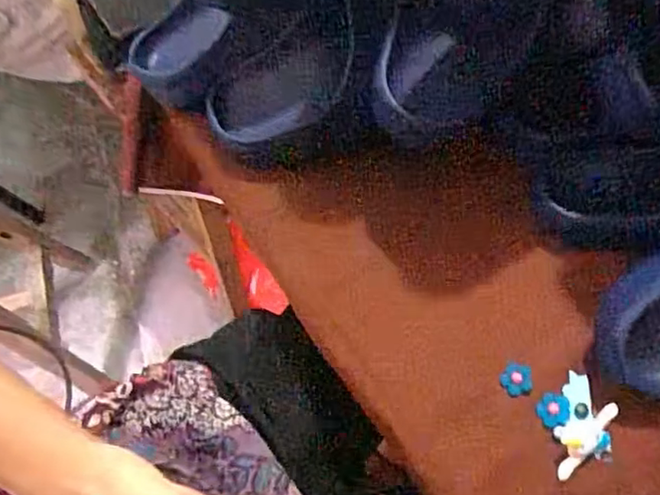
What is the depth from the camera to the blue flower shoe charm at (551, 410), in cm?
46.4
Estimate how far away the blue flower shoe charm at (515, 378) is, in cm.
47.6
